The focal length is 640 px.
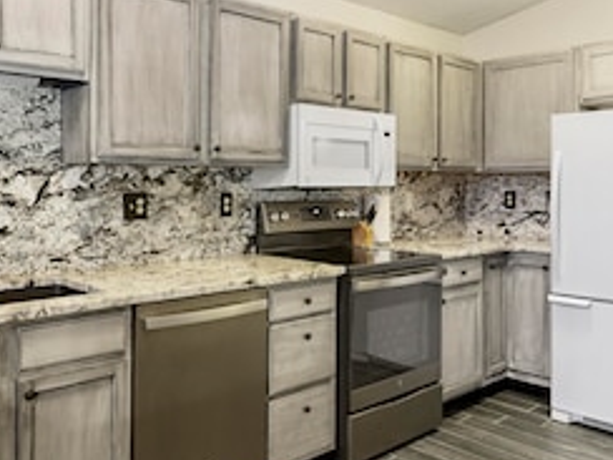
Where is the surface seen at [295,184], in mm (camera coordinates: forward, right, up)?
(3309, -79, 242)

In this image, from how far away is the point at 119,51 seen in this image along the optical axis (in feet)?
8.12

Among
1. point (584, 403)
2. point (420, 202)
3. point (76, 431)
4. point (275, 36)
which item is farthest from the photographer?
point (420, 202)

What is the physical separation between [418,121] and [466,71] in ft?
2.25

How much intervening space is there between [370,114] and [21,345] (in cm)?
232

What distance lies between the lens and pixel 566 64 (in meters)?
4.24

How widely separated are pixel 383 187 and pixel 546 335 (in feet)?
4.52

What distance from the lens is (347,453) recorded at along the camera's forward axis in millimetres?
3114

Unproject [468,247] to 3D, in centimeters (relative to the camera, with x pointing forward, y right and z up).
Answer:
(416, 97, -9)

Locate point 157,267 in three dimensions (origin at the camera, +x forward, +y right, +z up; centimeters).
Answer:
(292, -71, -17)

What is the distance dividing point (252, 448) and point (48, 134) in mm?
1571

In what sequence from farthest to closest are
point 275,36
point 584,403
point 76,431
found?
1. point 584,403
2. point 275,36
3. point 76,431

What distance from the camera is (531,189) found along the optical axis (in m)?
4.75

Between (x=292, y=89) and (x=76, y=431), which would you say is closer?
(x=76, y=431)

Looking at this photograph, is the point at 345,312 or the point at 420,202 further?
the point at 420,202

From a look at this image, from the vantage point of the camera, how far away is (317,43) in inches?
132

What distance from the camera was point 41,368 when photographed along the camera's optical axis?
201 cm

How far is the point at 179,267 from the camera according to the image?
2.93 meters

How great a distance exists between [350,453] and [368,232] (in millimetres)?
1406

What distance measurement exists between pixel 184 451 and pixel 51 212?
1114 millimetres

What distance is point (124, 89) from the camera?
2.51m

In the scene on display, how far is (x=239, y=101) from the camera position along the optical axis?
9.81 ft
